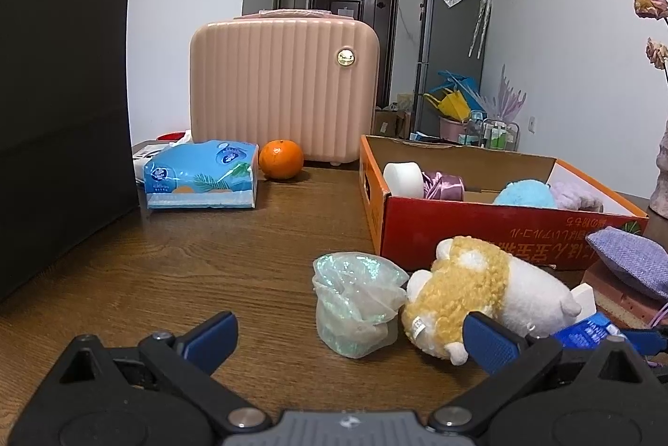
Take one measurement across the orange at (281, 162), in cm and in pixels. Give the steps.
Physical size ~ 5.7 cm
Edge pixels: (281, 139), (281, 179)
Size in pixels = 179 - 139 = 40 px
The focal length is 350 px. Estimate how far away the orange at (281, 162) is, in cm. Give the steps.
Depth = focal length * physical size / size in pixels = 350 * 5.7 / 40 = 49.9 cm
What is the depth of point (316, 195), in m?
0.455
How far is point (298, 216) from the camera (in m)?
0.396
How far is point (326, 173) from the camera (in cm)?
53.8
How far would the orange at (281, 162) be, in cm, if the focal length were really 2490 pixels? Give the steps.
Depth = focal length * physical size / size in pixels = 2490 * 5.7 / 40 = 354.8 cm
